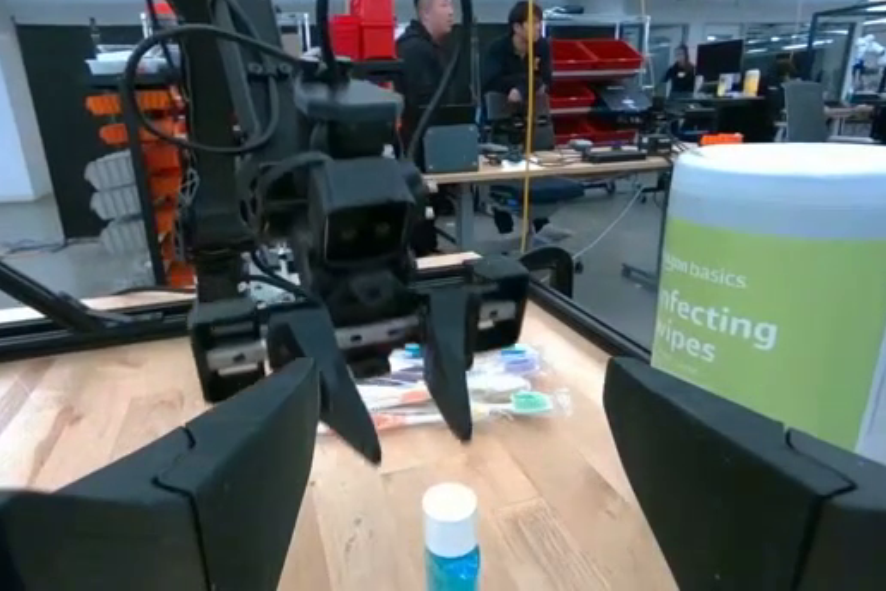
Question: In gripper-forward terms, how far away is the white cap at pixel <449, 502> from the tips?
Answer: 8.7cm from the fingertips.

Question: Robot self-check: advance 7cm in gripper direction; still short of the green-and-white wipes canister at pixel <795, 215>?
Answer: yep

Question: Which way and how far, horizontally and vertically, to line the fingers up with the green-and-white wipes canister?
Answer: Just 15.4cm right and 0.2cm up.

